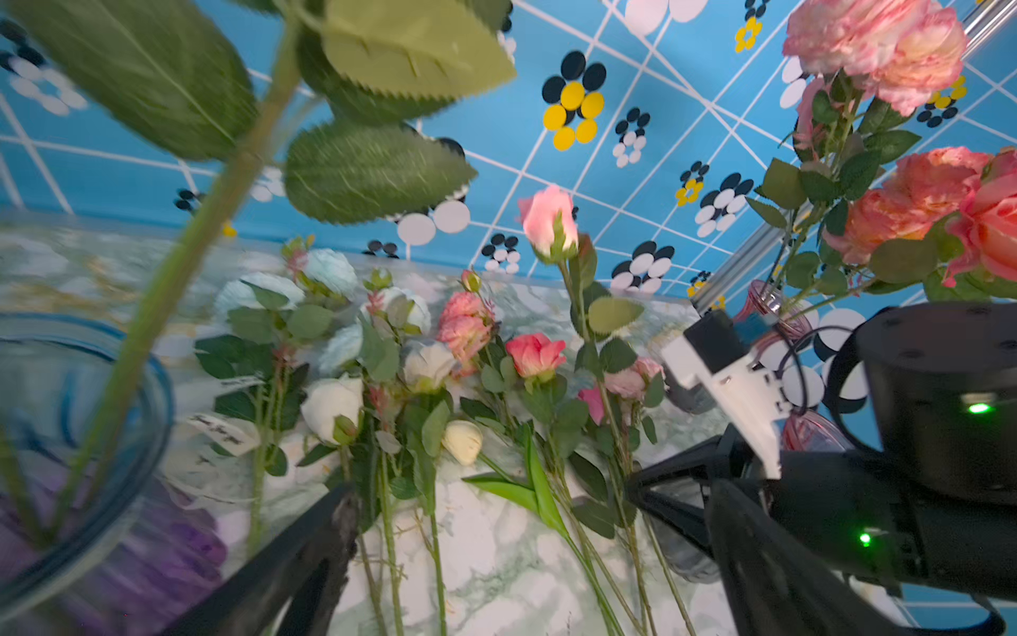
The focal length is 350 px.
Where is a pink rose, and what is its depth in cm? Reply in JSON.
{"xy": [549, 206], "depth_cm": 30.2}
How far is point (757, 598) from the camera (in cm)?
7.8
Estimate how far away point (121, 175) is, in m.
0.390
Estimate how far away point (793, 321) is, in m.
0.475
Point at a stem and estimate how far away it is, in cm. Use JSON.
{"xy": [231, 188], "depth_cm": 9.9}
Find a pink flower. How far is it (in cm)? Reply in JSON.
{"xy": [534, 354], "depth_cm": 47.5}
